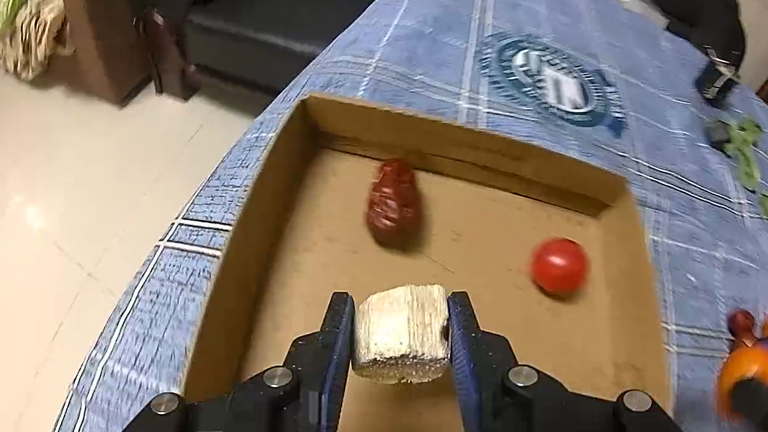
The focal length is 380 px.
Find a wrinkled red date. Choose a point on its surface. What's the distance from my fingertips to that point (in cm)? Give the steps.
Where the fingertips would meet: at (399, 303), depth ~ 13.1 cm
Wrinkled red date: at (393, 206), depth ~ 17.5 cm
Forward = object depth - fingertip depth = 17.5 - 13.1 = 4.4 cm
Right of the fingertips ~ -0.3 cm
Down from the fingertips ~ -3.4 cm
Straight-line distance = sqrt(forward**2 + right**2 + down**2) = sqrt(4.4**2 + (-0.3)**2 + (-3.4)**2) = 5.6 cm
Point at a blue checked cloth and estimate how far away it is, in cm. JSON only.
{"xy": [527, 10], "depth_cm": 39.8}
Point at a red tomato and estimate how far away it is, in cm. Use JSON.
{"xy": [558, 265], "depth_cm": 17.9}
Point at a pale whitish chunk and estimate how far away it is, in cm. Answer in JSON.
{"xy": [402, 336], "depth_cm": 10.1}
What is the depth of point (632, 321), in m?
0.179
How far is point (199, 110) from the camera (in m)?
1.212
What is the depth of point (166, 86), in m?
1.193
